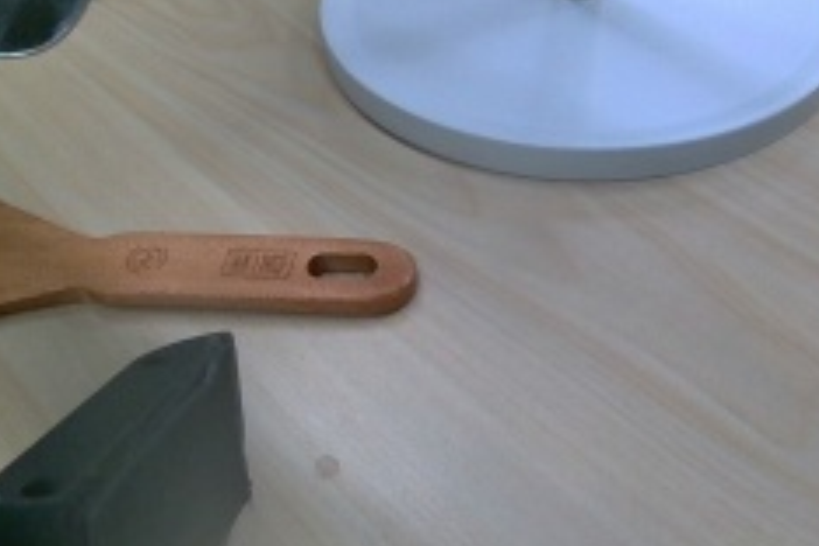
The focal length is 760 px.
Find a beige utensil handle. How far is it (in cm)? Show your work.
Pixel: (278, 274)
Endpoints: (86, 264), (415, 280)
Apparent size = sqrt((415 - 86)^2 + (280 - 264)^2) = 329 px
Real size: about 9.7 cm
Distance from the camera = focal length * real size / apparent size = 760 * 9.7 / 329 = 22.4 cm
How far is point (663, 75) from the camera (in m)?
0.26
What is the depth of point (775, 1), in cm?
29.0
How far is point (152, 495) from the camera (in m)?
0.07
